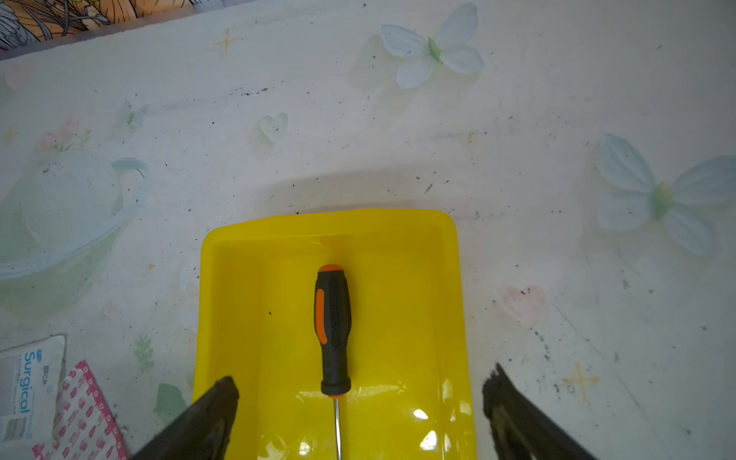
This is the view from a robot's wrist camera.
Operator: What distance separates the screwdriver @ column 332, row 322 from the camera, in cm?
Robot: 20.5 cm
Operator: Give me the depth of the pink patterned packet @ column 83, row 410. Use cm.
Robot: 25.9 cm
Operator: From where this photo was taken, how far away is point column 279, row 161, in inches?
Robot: 10.9 in
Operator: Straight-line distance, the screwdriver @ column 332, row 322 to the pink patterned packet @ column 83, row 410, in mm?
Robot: 282 mm
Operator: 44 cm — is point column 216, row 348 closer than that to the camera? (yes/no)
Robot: Yes
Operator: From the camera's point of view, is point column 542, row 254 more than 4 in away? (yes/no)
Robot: Yes
